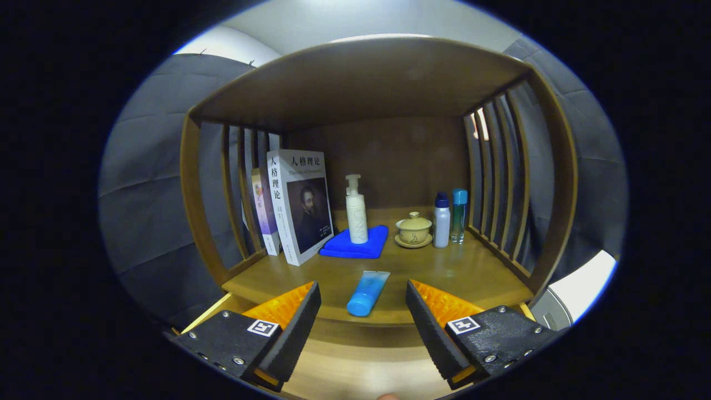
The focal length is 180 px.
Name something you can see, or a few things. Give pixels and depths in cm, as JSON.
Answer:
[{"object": "saucer", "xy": [414, 244], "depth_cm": 38.6}, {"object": "blue tube", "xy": [366, 292], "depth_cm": 22.2}, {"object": "folded blue cloth", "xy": [355, 249], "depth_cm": 38.2}, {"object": "white pump bottle", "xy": [355, 211], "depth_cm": 41.3}, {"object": "wooden countertop", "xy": [472, 272], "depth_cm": 26.0}]

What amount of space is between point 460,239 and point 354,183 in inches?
11.77

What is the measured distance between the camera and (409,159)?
1.553 feet

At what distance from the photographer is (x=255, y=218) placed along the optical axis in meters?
0.40

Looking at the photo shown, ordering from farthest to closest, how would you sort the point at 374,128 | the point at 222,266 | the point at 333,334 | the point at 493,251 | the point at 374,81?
the point at 374,128
the point at 493,251
the point at 222,266
the point at 374,81
the point at 333,334

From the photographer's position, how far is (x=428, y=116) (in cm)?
42.5

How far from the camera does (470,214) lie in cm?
43.8

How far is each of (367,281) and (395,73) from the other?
37.6cm

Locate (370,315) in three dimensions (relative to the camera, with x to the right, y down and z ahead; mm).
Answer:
(13, 165, 203)

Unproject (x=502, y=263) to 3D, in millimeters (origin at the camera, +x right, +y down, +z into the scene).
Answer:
(274, 123, 255)

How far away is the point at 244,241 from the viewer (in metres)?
0.34

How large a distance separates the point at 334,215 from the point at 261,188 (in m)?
0.23

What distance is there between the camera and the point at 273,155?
0.31 m

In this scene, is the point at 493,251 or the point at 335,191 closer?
the point at 493,251

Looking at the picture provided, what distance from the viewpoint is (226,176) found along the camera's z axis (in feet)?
0.96

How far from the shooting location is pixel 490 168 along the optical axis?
31.8 cm

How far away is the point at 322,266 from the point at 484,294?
1.003 ft

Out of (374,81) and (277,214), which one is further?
(277,214)
